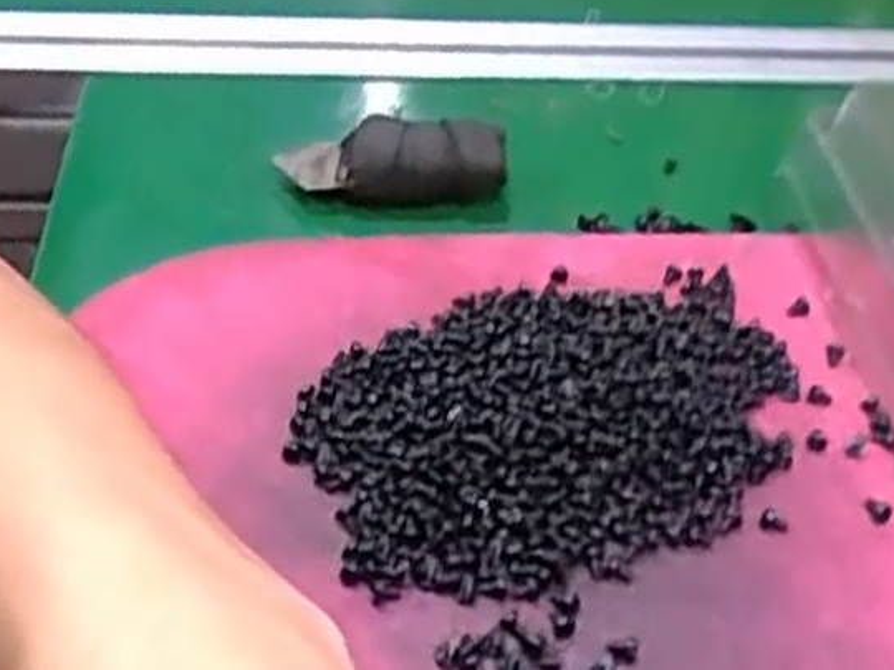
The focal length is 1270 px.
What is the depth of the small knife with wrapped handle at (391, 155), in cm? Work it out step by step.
Edge pixels: (274, 155), (507, 166)
Actual span ≈ 7.5 cm
Span in pixels = √((507 - 274)² + (166 - 155)²) = 233 px
Depth = focal length × actual span / span in pixels = 1270 × 7.5 / 233 = 40.9 cm
